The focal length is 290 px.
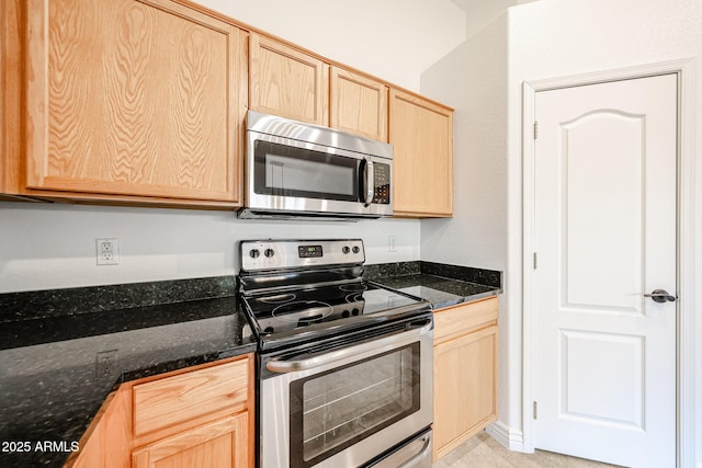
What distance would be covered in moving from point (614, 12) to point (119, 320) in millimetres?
2924

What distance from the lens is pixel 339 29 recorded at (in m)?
2.03

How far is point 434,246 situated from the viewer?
231 cm

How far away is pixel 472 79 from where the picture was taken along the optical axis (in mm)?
2039

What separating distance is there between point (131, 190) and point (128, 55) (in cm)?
50

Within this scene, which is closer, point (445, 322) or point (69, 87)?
point (69, 87)

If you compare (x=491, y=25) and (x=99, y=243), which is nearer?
(x=99, y=243)

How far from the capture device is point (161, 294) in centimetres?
140

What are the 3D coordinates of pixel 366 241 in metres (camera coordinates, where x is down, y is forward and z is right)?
(0.06, 2.15, 0.12)

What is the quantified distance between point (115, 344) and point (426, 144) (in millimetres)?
1920

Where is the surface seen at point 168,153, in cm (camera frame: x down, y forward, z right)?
(-32, 116, -73)

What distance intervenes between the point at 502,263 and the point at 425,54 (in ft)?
6.14

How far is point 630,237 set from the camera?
63.0 inches

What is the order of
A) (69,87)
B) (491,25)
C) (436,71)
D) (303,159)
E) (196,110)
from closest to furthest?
1. (69,87)
2. (196,110)
3. (303,159)
4. (491,25)
5. (436,71)

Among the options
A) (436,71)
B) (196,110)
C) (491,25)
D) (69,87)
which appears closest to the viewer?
(69,87)

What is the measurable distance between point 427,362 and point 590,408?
43.3 inches

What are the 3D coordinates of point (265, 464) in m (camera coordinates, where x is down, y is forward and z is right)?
(0.78, 0.99, -0.29)

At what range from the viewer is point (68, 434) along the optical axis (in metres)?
0.54

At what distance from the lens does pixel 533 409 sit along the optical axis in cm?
178

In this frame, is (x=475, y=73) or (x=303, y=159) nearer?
(x=303, y=159)

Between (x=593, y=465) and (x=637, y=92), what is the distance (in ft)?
6.91

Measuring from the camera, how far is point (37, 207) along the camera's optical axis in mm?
1180

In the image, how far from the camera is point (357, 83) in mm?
1669
